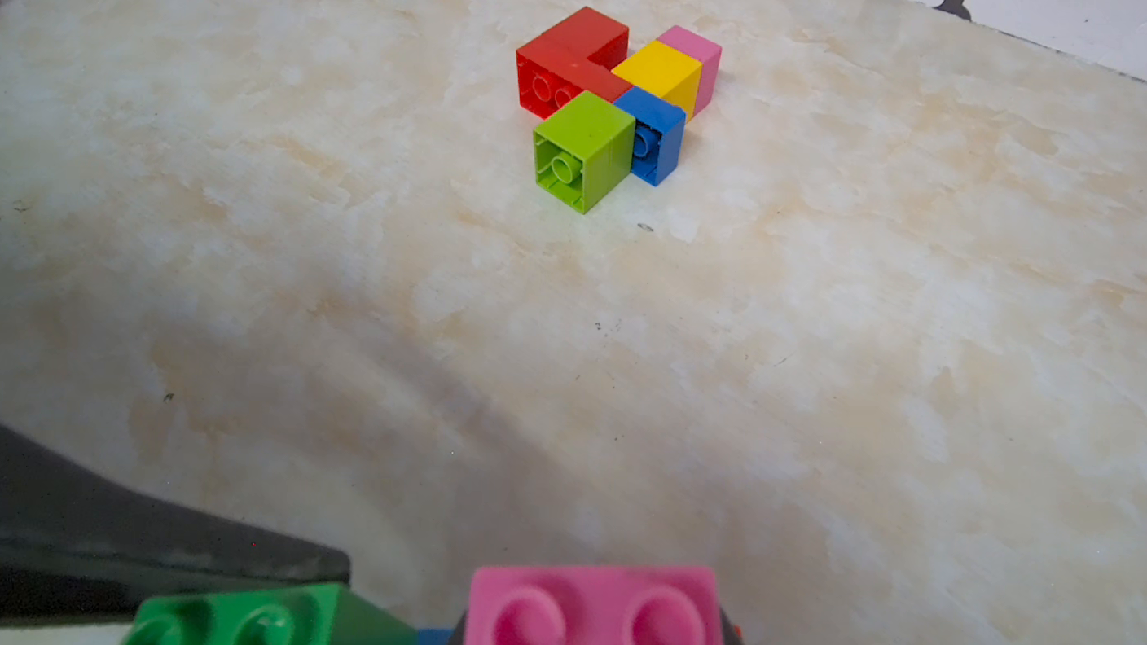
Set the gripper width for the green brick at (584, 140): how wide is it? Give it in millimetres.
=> Something like 52 mm.
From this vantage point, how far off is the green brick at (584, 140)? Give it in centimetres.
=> Depth: 24.9 cm.
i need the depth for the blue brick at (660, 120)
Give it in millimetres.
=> It's about 260 mm away.
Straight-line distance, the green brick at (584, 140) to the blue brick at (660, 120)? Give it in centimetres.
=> About 3.9 cm apart.
